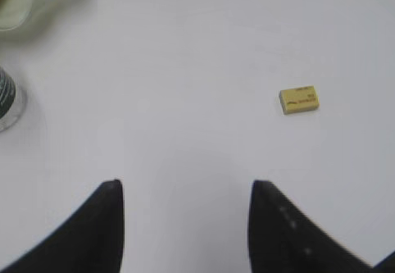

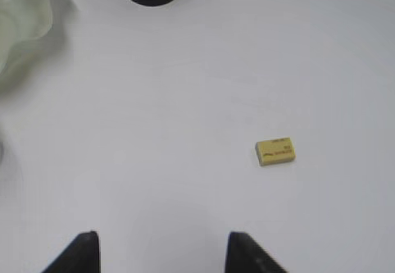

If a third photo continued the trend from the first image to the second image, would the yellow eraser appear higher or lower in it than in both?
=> Lower
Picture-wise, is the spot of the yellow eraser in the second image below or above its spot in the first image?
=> Below
